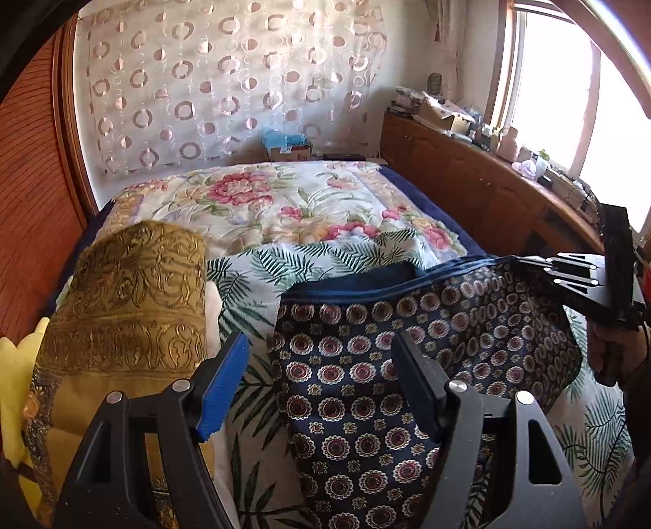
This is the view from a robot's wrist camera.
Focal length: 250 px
Please compare the palm-leaf sheet at (260, 268) and the floral bedcover at (284, 203) and say which is nearer to the camera. Tell me briefly.
the palm-leaf sheet

Please compare the wooden sideboard at (467, 179) and the gold brocade cloth at (130, 301) and say which is nearer to the camera. Tell me briefly.
the gold brocade cloth

Please compare the patterned garment at (363, 372) and pixel (175, 122) and say which is nearer to the camera. Tell me briefly.
the patterned garment at (363, 372)

Please compare pixel (222, 265) and pixel (306, 437) and say which is nearer to the camera. Tell me briefly.
pixel (306, 437)

Please compare pixel (344, 85) and pixel (184, 325) and say which is nearer to the camera. Tell me briefly.
pixel (184, 325)

Please compare pixel (456, 405) and pixel (170, 243) and say which is nearer to the camera. Tell me briefly.
pixel (456, 405)

What's the spatial distance between the gold brocade cloth at (130, 301) and the patterned garment at (363, 372)? Tell me briefly.
I get 15.7 centimeters.

